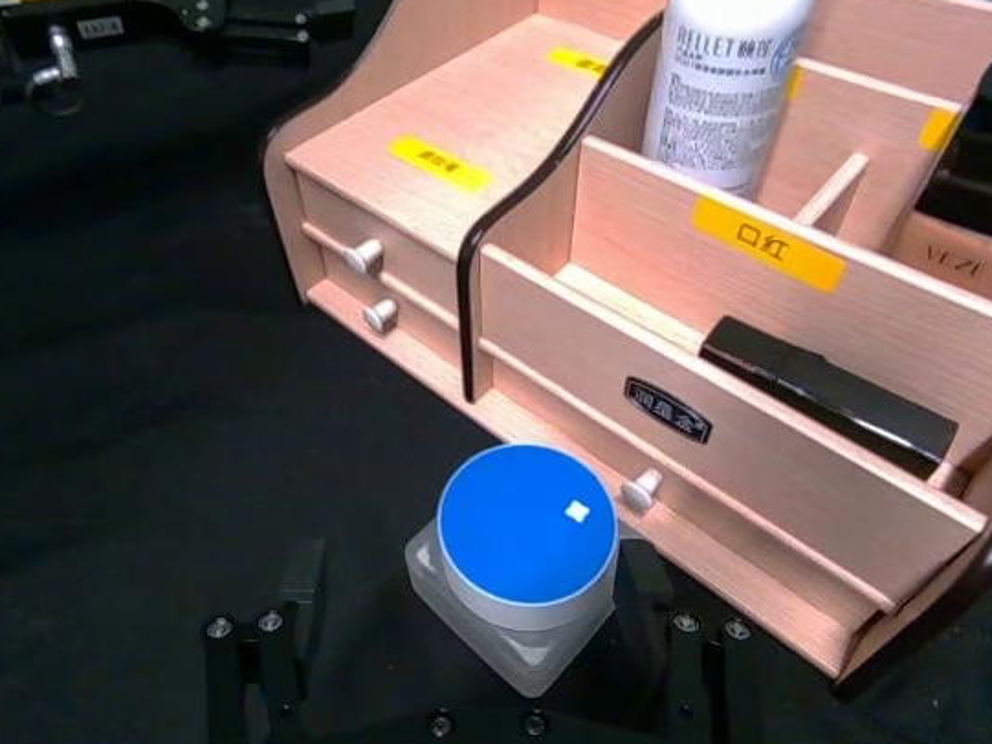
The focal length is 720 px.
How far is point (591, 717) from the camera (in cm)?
23.2
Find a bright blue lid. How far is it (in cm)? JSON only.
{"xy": [527, 528], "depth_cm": 21.4}
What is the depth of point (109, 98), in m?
0.519
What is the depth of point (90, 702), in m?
0.242
